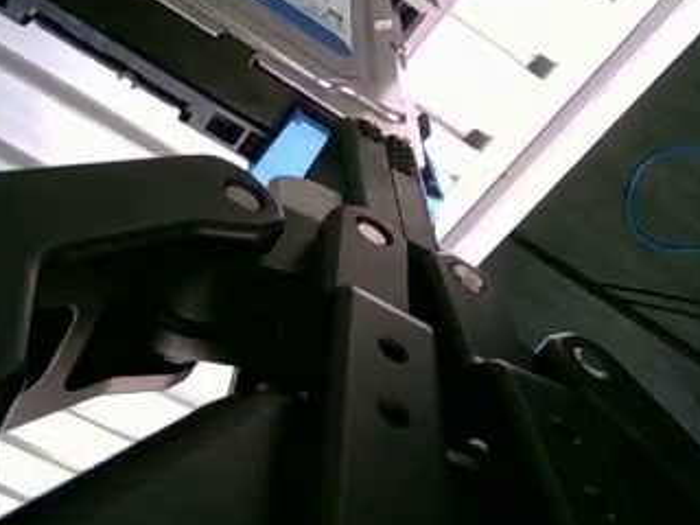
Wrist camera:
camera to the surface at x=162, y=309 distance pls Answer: 11.2 centimeters
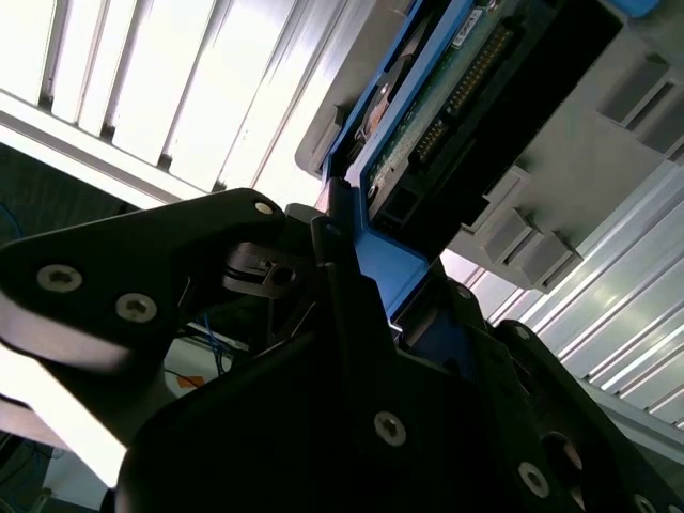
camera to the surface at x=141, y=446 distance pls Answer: 5.6 centimeters
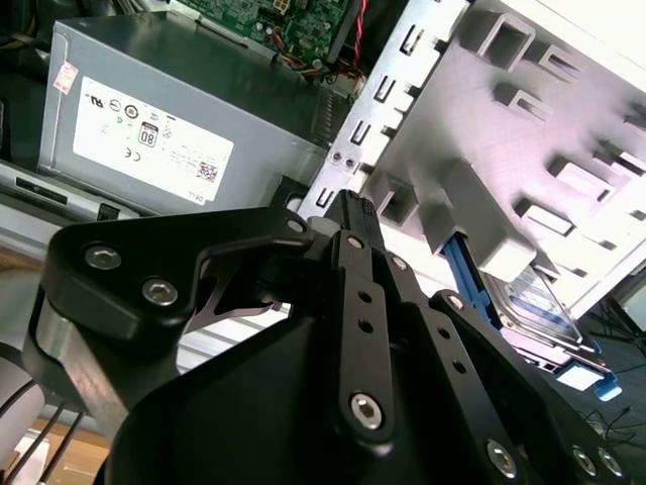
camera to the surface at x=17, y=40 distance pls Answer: 31.0 centimeters
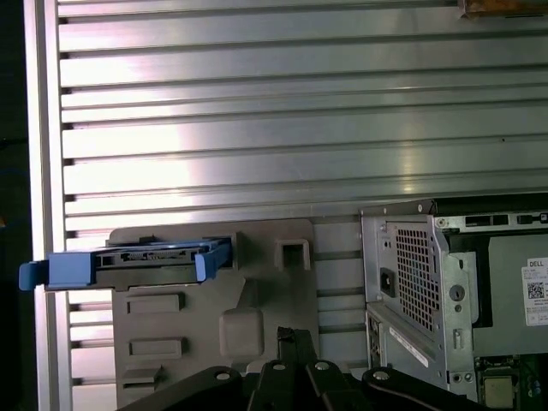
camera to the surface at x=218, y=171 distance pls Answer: 37.2 centimeters
